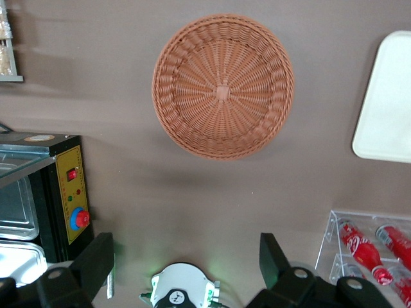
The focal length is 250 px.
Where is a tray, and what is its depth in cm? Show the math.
Pixel: (388, 103)
Edge pixels: (381, 43), (381, 159)
Span in the image = 159 - 43 = 116 px
Real span ~ 25.3 cm
Distance = focal length * real span / span in the image = 250 * 25.3 / 116 = 54.5 cm
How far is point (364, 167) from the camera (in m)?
0.589
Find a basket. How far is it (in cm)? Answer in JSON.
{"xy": [222, 87], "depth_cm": 54.9}
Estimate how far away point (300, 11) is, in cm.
50.3
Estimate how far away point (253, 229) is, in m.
0.666
